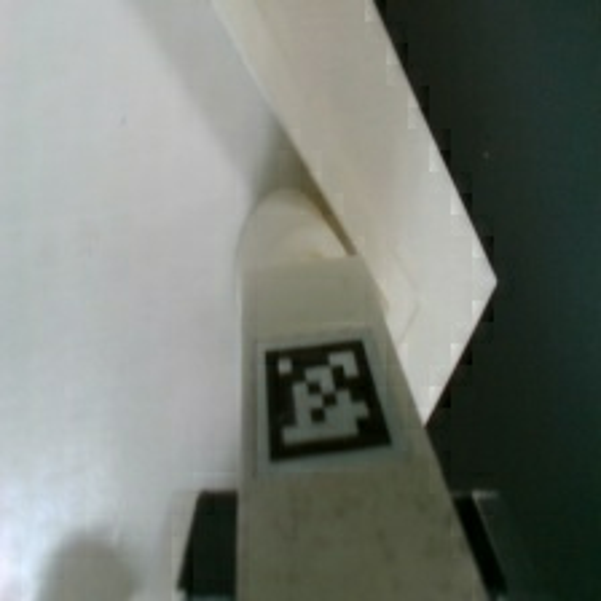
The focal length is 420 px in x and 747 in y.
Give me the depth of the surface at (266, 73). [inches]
4.0 in.
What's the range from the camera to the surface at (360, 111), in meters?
0.111 m.
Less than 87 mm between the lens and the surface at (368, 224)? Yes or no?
No.
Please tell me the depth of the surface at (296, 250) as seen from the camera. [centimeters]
12.2 cm.
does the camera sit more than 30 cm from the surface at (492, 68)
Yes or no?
No.
